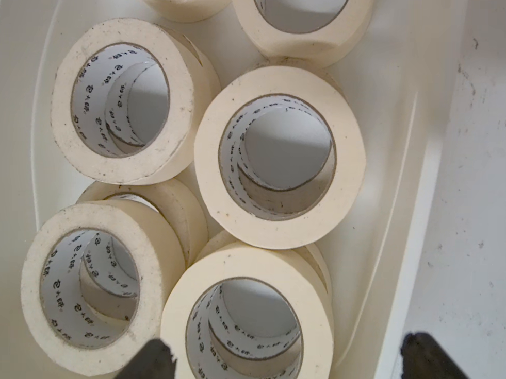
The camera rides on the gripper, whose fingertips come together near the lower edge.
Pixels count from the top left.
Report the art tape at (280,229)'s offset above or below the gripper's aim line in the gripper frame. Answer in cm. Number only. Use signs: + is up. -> -5.2
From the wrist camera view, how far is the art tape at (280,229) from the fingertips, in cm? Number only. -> 13.6
